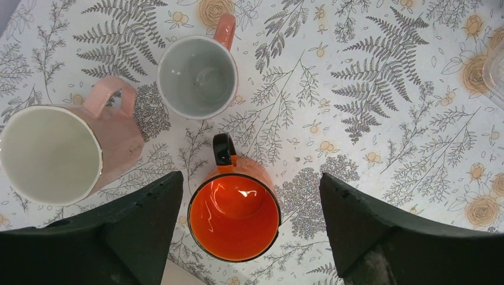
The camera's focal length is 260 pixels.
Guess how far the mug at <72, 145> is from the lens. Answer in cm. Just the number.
22.6
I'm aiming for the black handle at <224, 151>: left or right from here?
left
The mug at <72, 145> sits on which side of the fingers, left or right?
left
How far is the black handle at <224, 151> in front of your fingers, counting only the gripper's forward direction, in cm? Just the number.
6.6
